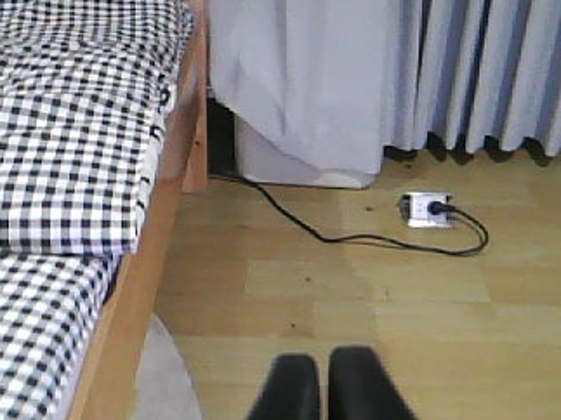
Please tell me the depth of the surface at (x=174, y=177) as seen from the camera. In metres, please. 1.47 meters.
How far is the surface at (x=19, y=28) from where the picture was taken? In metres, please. 1.40 meters.
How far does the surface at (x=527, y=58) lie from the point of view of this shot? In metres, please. 2.07 meters.
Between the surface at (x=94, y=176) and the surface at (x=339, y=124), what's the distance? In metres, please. 1.07 meters.
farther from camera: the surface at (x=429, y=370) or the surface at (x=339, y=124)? The surface at (x=339, y=124).
